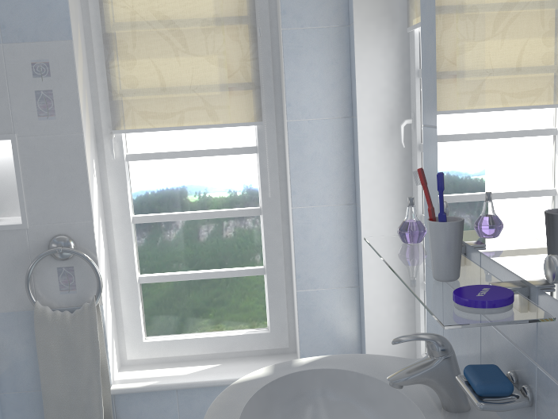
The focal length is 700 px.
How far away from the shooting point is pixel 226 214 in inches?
115

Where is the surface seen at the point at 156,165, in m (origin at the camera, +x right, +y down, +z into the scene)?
(-0.50, -0.18, 2.88)

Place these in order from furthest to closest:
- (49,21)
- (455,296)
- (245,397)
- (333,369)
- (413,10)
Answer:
(49,21) > (413,10) > (333,369) > (245,397) > (455,296)

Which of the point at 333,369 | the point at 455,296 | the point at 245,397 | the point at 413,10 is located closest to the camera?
the point at 455,296

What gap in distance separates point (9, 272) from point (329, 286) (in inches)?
48.7

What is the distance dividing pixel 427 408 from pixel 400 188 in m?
1.45

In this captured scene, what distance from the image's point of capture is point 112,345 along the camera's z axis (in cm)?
287

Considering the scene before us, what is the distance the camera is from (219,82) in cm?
281

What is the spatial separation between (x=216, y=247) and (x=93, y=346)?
2.07ft

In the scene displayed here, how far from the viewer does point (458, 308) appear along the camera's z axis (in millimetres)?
970

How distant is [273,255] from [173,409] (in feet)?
2.45

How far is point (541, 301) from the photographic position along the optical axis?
3.30 ft

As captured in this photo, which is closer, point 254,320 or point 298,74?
point 298,74

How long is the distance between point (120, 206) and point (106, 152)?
0.22 m

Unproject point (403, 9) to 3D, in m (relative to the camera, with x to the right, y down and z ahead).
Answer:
(0.45, -0.71, 2.54)

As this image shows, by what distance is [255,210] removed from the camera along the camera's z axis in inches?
115

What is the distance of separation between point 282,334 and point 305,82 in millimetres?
1066

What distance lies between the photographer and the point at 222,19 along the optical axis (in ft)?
9.11

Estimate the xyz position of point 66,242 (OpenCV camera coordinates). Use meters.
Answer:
(-0.81, 0.13, 2.68)

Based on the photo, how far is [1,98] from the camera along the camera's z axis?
2.61 metres

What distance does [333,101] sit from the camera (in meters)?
2.67

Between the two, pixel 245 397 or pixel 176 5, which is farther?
pixel 176 5
